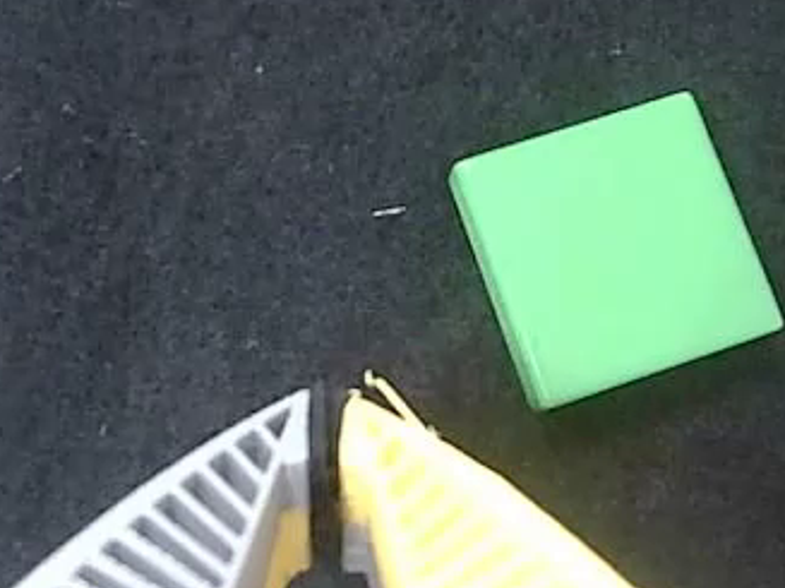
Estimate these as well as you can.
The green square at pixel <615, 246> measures 3.5 cm across.
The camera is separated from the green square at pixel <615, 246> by 14.5 cm.
